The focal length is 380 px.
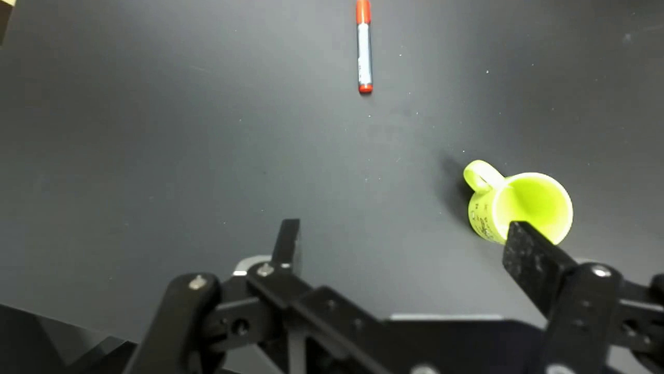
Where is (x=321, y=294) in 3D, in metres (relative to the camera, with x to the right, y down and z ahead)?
(-0.003, 0.027, 0.096)

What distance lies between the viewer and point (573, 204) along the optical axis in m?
0.51

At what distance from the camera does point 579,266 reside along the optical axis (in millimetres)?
116

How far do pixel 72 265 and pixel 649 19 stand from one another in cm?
86.8

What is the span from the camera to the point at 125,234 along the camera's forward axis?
0.54m

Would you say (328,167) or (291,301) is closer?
(291,301)

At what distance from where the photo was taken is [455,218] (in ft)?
1.70

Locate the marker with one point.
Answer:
(364, 52)

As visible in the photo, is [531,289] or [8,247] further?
[8,247]

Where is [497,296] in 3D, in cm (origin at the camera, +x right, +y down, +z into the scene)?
(21.9, 14.3, 50.9)

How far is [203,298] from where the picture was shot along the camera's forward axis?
101 mm

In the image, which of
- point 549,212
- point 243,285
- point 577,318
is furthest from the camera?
point 549,212

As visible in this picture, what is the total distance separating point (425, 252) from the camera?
51.7 centimetres

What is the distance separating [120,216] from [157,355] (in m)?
0.53

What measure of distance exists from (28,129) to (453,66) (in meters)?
0.62

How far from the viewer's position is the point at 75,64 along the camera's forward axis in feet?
1.83

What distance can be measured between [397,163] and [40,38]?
55.6cm

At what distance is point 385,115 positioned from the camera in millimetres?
530
